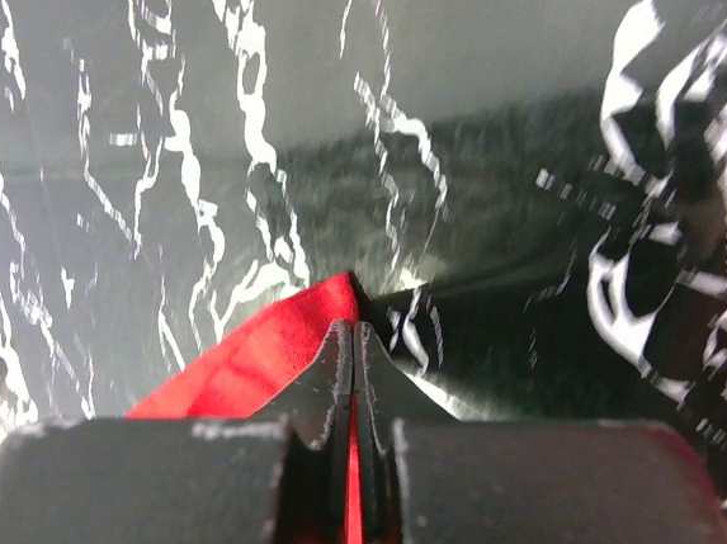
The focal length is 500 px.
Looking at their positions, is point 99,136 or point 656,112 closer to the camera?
point 656,112

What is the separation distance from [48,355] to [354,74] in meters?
0.21

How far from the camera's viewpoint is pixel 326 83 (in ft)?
0.47

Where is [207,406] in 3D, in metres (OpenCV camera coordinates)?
(-0.057, 0.049, 0.181)

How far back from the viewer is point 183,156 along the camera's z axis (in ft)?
0.57

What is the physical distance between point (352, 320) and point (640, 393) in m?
0.08

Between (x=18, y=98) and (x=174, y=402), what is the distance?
0.15m

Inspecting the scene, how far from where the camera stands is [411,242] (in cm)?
13.9

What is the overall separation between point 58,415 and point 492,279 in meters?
0.24

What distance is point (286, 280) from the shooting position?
0.16 meters

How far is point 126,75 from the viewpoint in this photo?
180mm

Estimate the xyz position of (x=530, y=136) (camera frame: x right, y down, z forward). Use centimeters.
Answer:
(4.0, -3.3, 11.9)

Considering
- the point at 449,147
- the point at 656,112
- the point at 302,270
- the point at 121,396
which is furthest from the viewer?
the point at 121,396

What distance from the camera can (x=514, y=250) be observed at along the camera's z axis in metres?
0.13

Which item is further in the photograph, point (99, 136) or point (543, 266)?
point (99, 136)

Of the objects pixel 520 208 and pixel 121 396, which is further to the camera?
pixel 121 396

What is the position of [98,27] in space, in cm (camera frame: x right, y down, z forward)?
(-9.9, -9.1, 18.2)

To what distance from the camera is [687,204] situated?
107 mm

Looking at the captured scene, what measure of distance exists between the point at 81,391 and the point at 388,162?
19.6 centimetres

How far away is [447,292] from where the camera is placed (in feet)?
0.45

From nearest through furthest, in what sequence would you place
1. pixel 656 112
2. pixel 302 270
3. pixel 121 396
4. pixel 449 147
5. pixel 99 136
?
pixel 656 112 → pixel 449 147 → pixel 302 270 → pixel 99 136 → pixel 121 396

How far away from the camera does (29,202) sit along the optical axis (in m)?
0.23

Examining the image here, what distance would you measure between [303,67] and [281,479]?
0.436 ft
